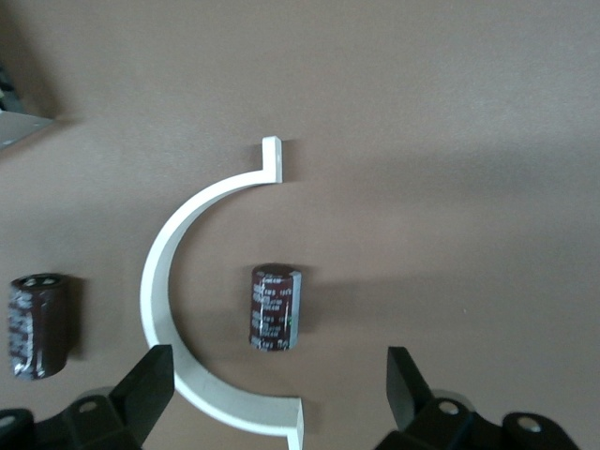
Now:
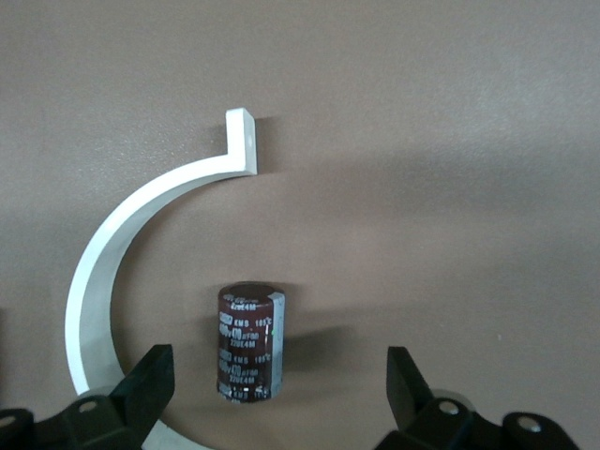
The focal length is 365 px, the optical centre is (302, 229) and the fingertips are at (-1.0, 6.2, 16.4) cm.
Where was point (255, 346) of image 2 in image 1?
[279, 310]
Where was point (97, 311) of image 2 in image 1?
[159, 284]
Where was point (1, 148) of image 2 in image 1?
[91, 158]
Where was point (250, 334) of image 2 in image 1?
[276, 300]
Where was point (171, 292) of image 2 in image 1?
[214, 270]
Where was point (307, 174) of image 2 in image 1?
[320, 183]
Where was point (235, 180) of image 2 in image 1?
[265, 186]
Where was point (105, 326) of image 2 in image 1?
[164, 294]
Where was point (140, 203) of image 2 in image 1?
[194, 207]
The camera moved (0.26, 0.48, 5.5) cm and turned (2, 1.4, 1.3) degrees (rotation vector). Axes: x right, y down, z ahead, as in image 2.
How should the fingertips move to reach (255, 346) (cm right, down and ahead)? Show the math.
Same point in image 1: (279, 310)
Lens distortion: small
Corrected for the turn = (279, 310) rotated by (-2, -1.4, -1.3) degrees = (272, 324)
Parallax in y = 324 - 346 = -22 px
Pixels from centre = 324 - 229 = 95 px
Depth = (focal length · move down - pixels from centre · move ahead) / parallax = (365 · 0.48 - 95 · 5.5) / (-22) = (175.2 - 522.5) / (-22) = -347.3 / (-22) = 15.8 cm
Right of the camera = (x - centre x) · depth / focal length = (255 - 302) · 15.8 / 365 = -2.0 cm
Down from the camera = (y - centre y) · depth / focal length = (346 - 229) · 15.8 / 365 = 5.1 cm
Offset = (right, down, depth) - fingertips = (-2.0, 5.1, 15.8) - (-1.0, 6.2, 16.4) = (-1.0, -1.1, -0.6) cm
Is that point where the fingertips would close? maybe
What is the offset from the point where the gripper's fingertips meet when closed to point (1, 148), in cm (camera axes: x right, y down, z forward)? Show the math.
Same point in image 1: (91, 158)
Lens distortion: small
Corrected for the turn = (91, 158) rotated by (-2, -1.4, -1.3) degrees = (79, 175)
Parallax in x = 79 - 1 = 78 px
Pixels from centre = 79 - 302 = -223 px
Depth = (focal length · move right - pixels from centre · move ahead) / parallax = (365 · 0.26 - (-223) · 5.5) / 78 = (94.9 - (-1226.5)) / 78 = 1321.4 / 78 = 16.9 cm
Right of the camera ≈ -14.1 cm
Down from the camera ≈ -3.8 cm
Offset = (right, down, depth) - fingertips = (-14.1, -3.8, 16.9) - (-1.0, 6.2, 16.4) = (-13.1, -10.0, 0.5) cm
Is that point where the fingertips would close? no
